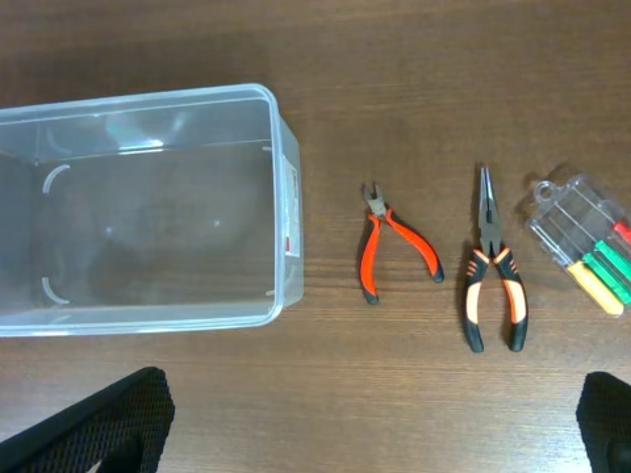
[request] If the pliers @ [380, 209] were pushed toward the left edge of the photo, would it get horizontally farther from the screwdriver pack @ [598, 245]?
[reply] yes
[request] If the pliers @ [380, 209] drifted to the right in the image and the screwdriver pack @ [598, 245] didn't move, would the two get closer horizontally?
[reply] yes
